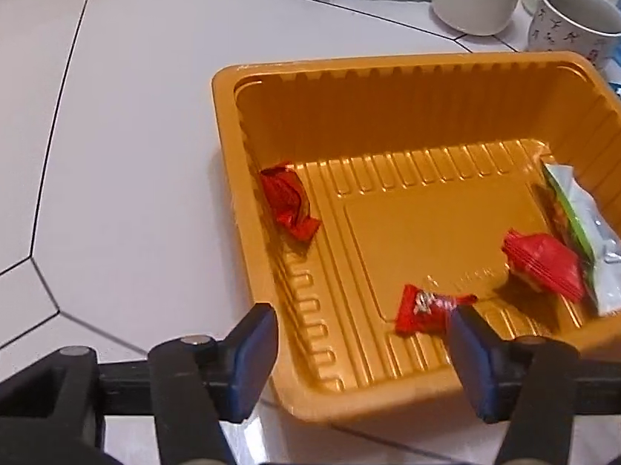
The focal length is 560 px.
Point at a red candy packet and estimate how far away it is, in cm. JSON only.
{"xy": [538, 259], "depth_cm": 29.3}
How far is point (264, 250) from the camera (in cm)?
24.2
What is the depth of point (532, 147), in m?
0.415
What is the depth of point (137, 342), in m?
0.269
